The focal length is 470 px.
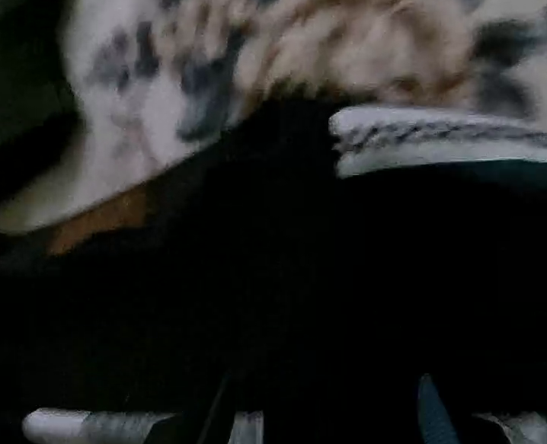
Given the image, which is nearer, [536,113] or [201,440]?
[201,440]

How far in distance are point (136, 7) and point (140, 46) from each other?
31 mm

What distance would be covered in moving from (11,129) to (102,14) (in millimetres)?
85

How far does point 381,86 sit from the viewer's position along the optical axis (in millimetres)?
173

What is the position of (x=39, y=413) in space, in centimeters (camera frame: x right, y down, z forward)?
(-10.5, 8.1, 17.6)

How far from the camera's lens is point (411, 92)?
0.167 metres

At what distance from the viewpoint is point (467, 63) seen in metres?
0.160

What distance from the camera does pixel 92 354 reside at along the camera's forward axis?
0.568ft

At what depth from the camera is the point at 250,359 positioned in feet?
0.494

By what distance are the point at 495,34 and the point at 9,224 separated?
259mm

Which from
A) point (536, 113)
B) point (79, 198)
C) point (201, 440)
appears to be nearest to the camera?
point (201, 440)

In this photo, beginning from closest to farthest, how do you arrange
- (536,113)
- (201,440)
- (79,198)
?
(201,440)
(536,113)
(79,198)

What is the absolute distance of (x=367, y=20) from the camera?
0.180 m

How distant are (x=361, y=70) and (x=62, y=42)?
0.179 m

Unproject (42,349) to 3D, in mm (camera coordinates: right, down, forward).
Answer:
(-102, 53, 182)

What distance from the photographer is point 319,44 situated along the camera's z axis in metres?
0.191

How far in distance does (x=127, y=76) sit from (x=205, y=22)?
0.049 meters

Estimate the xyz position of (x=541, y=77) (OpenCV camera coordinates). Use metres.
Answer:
(0.098, -0.057, 0.149)

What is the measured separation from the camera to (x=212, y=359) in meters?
0.155

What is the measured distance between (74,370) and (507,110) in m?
0.196

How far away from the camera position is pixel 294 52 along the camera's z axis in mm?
196

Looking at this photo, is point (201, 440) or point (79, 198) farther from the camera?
point (79, 198)

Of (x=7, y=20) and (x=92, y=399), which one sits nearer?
(x=92, y=399)
